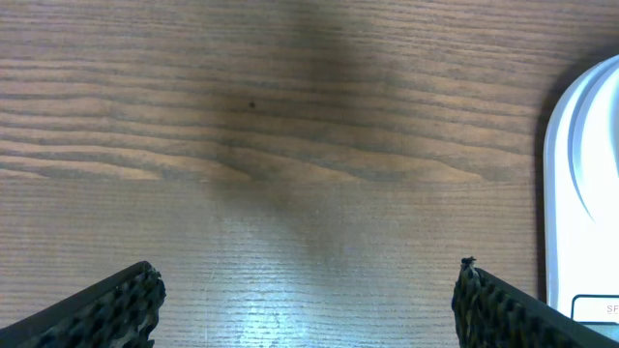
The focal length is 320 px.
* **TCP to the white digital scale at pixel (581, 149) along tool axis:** 11 cm
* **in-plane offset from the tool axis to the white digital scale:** Right 17 cm / up 0 cm
